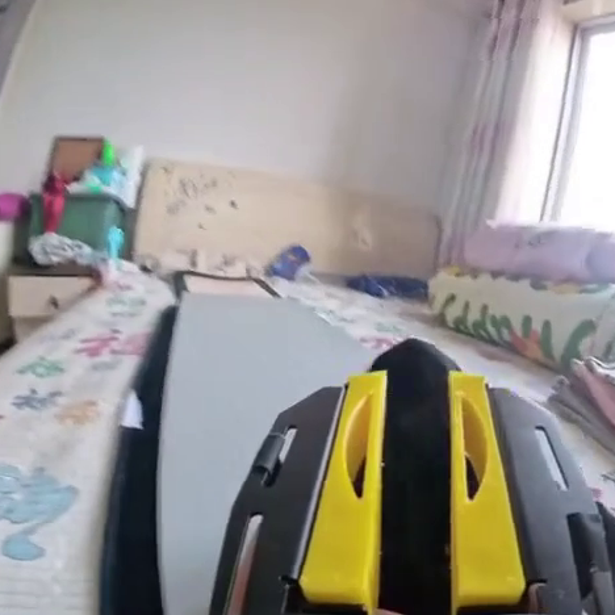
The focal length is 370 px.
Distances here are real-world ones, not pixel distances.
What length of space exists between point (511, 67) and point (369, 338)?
2.717 metres

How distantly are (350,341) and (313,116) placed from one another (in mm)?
2475

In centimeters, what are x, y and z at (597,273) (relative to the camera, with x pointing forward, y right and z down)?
(122.2, 117.6, -18.8)

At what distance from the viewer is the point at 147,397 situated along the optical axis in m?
0.684

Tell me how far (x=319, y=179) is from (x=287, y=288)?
1.183 meters

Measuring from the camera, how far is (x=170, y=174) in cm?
286.2

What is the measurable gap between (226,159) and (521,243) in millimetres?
2324

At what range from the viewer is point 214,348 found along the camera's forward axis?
3.378ft

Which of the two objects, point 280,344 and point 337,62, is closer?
point 280,344

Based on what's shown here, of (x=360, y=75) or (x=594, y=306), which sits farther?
(x=360, y=75)

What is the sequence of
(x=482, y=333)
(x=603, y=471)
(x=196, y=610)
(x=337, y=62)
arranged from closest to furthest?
(x=196, y=610)
(x=603, y=471)
(x=482, y=333)
(x=337, y=62)

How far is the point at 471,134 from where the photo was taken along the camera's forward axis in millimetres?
2858

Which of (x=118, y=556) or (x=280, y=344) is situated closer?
(x=118, y=556)

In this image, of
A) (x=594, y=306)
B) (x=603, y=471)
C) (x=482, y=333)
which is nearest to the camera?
(x=603, y=471)

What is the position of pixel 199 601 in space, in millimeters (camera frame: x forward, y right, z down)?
(273, -120, 255)

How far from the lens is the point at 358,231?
10.689ft

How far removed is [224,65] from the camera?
2.808m

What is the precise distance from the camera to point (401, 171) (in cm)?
327.0

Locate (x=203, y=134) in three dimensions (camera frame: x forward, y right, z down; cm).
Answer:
(289.1, -89.8, -138.2)

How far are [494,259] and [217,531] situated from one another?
6.372ft

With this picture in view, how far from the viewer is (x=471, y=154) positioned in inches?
111.15

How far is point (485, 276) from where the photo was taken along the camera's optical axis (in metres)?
1.805

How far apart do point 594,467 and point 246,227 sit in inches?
113.74
